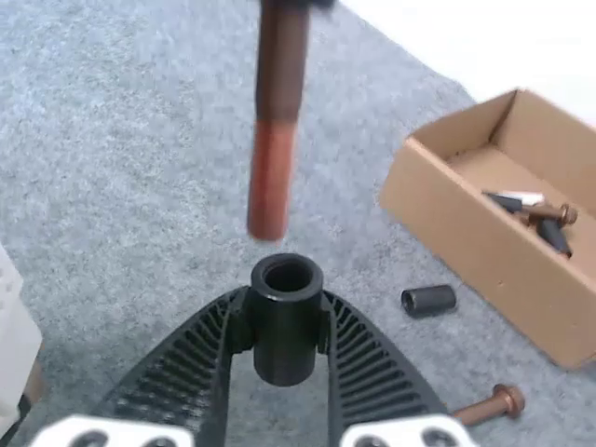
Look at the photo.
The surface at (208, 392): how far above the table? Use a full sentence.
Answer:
The surface at (208, 392) is 15.4cm above the table.
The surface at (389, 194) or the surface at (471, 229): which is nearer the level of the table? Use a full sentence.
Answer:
The one that's lower is the surface at (389, 194).
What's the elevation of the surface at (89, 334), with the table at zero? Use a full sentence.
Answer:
Relative to the table, the height of the surface at (89, 334) is 0.0cm.
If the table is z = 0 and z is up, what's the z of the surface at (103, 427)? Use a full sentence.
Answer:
Measured up from the table, the surface at (103, 427) is at 16.3cm.
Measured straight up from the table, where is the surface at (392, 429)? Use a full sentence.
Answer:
Measured up from the table, the surface at (392, 429) is at 17.0cm.
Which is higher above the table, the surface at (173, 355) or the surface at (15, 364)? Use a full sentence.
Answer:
Of the surface at (173, 355) and the surface at (15, 364), the surface at (173, 355) is higher.
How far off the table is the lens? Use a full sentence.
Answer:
The lens's height over the table is 24.5cm.
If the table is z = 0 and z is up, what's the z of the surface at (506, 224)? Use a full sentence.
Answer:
Relative to the table, the height of the surface at (506, 224) is 6.5cm.
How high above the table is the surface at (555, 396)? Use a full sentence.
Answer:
Measured up from the table, the surface at (555, 396) is at 0.0cm.
